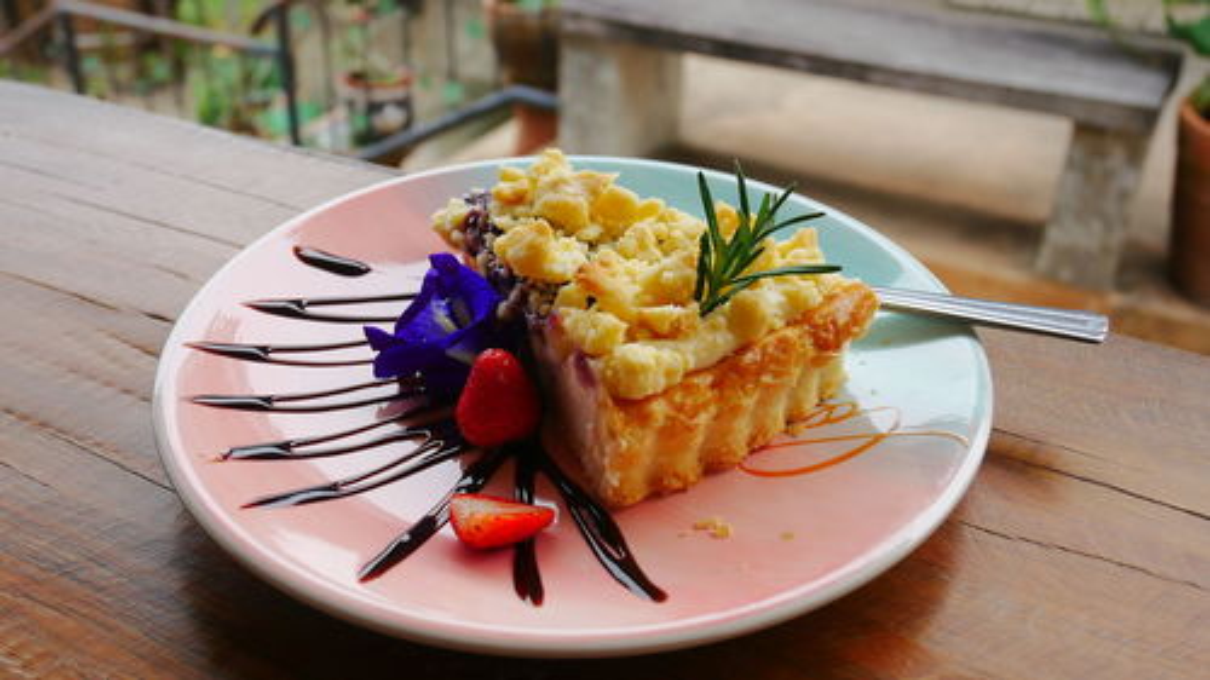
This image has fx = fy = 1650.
Along the camera's viewing axis, the dessert slice at (657, 320) is 43.5 cm out.
From the image, the width of the dessert slice at (657, 320) is estimated at 8.3 cm.
A gripper closing on the rosemary sprig at (741, 248) needs an opening of about 3.9 cm.
